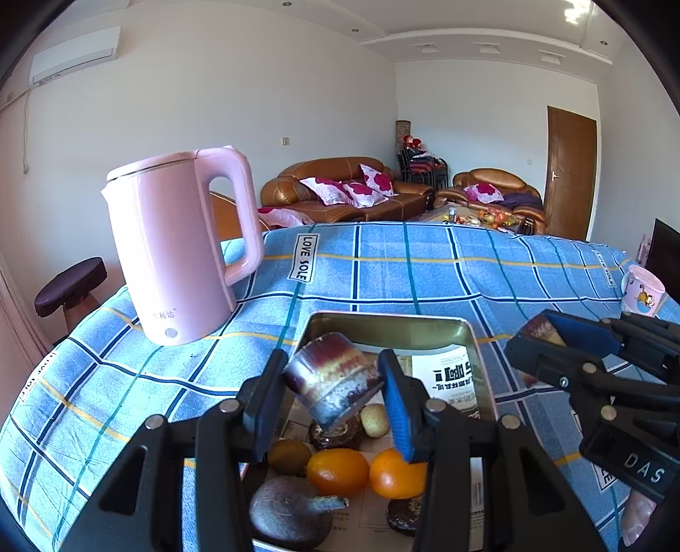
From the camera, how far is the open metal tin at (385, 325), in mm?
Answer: 237
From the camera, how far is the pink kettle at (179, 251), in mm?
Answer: 242
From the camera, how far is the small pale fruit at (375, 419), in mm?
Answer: 163
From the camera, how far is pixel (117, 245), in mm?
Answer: 215
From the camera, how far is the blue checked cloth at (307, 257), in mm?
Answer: 384
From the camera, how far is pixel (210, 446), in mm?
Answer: 57
